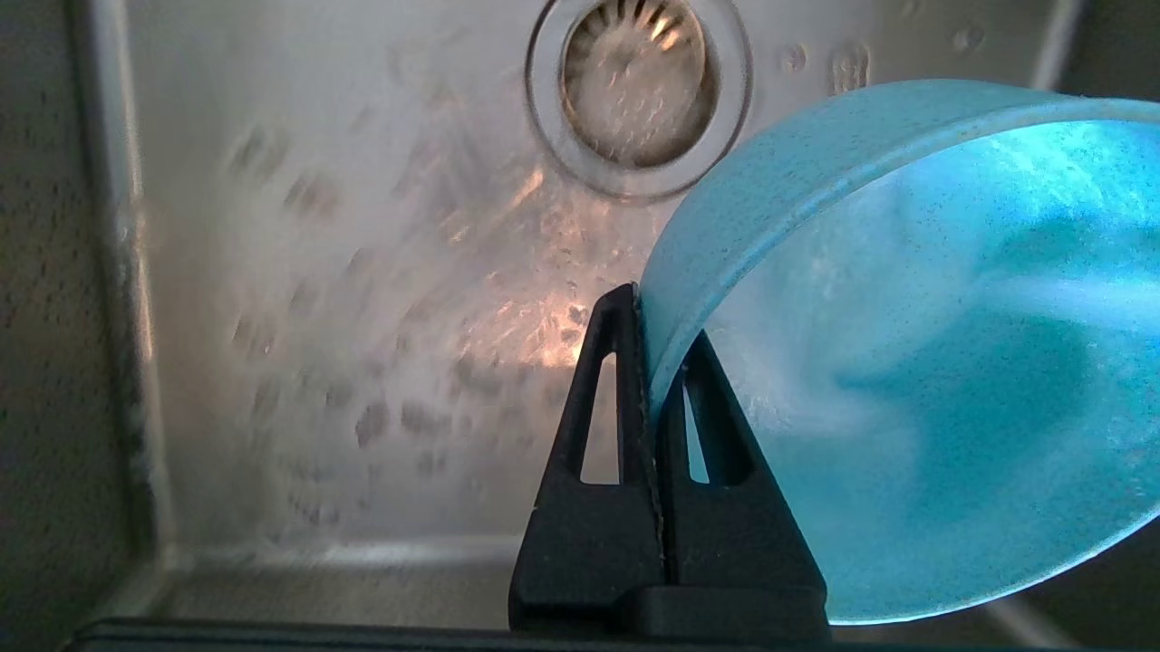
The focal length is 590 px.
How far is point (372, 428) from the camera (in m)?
0.315
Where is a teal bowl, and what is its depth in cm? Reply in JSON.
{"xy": [1000, 359], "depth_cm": 17.2}
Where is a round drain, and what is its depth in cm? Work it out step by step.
Position in the image: (638, 62)
Opposite edges: (529, 98), (747, 98)
Apparent size = 747 − 529 = 218 px
Real size ≈ 11.6 cm
Depth = focal length × real size / apparent size = 590 × 11.6 / 218 = 31.4 cm
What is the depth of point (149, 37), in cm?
24.9
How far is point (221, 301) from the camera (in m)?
0.283
